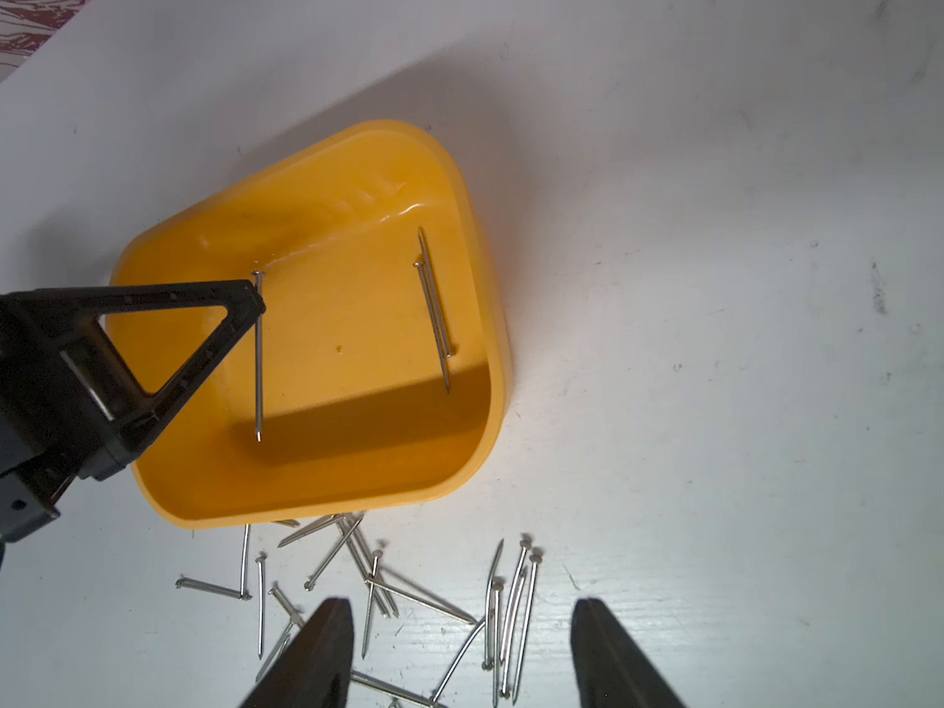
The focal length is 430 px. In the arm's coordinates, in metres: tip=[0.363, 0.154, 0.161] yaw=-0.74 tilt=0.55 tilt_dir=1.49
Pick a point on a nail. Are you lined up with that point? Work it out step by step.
Nail: at (537, 556)
Where the gripper would land: (560, 466)
Offset right in the image ≈ -0.011 m
Offset up in the image ≈ -0.048 m
Image right, in the arm's axes = (cos(yaw), sin(yaw)) = (cos(-0.74), sin(-0.74)) = (0.738, -0.674)
Image up, in the arm's axes = (-sin(yaw), cos(yaw)) = (0.674, 0.738)
Move = offset right × image right + offset up × image up = -0.011 × (0.738, -0.674) + (-0.048) × (0.674, 0.738) = (-0.040, -0.028) m
Target = tip + move = (0.363, 0.154) + (-0.040, -0.028) = (0.323, 0.126) m
Length of the move = √((-0.040)² + (-0.028)²) = 0.049 m
Lined up (within 0.02 m)? 0.049 ≥ 0.02, so no
